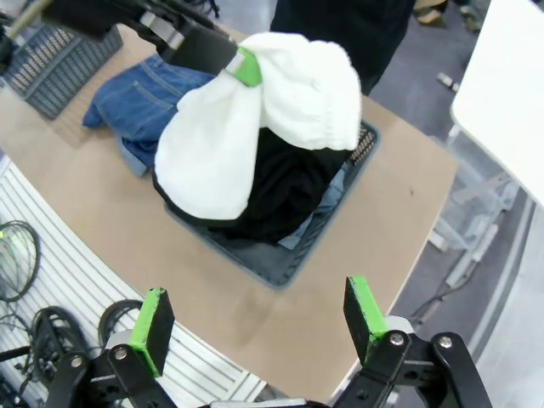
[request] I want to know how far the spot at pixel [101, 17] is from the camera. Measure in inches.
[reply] That's 5.3 inches.
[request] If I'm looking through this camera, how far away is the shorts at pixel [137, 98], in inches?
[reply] Depth: 22.9 inches.
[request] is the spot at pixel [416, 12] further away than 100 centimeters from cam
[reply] Yes.
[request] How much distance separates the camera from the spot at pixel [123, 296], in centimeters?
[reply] It's roughly 66.1 centimeters from the lens.
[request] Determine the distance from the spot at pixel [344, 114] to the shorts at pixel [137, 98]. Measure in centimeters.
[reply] About 51.0 centimeters.
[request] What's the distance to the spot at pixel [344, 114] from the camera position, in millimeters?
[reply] Roughly 242 millimeters.
